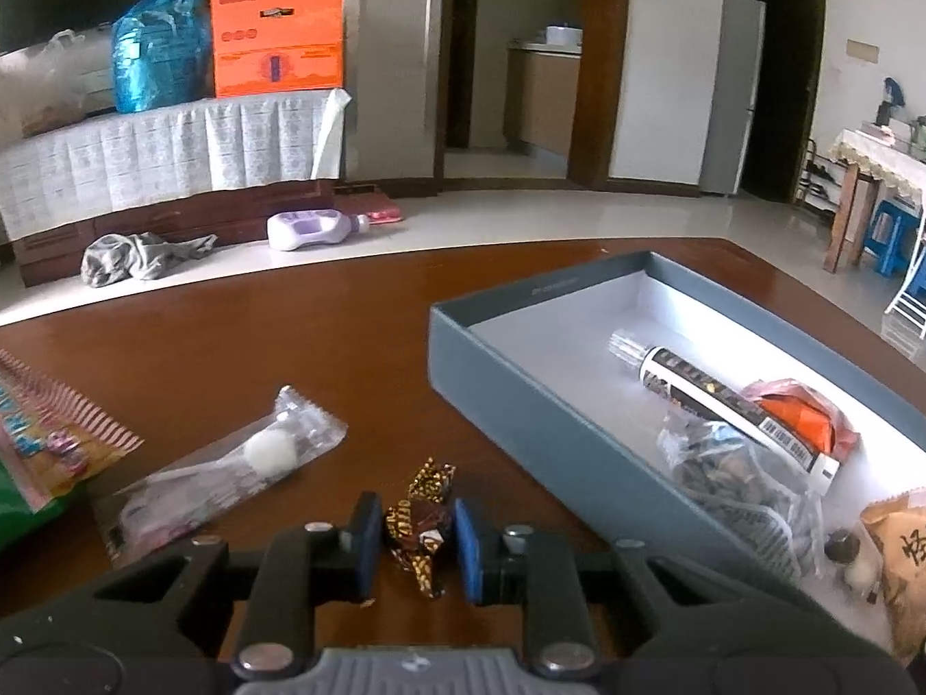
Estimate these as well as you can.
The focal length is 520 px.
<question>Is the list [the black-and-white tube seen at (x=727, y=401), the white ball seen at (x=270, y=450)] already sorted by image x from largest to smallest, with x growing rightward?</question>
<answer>yes</answer>
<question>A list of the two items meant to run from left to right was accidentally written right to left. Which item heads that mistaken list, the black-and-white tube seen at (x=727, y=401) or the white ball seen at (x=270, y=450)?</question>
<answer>the black-and-white tube</answer>
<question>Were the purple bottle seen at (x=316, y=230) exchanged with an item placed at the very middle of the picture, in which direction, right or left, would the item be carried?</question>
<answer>left</answer>
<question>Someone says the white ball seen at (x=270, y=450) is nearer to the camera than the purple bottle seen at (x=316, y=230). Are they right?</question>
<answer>yes</answer>
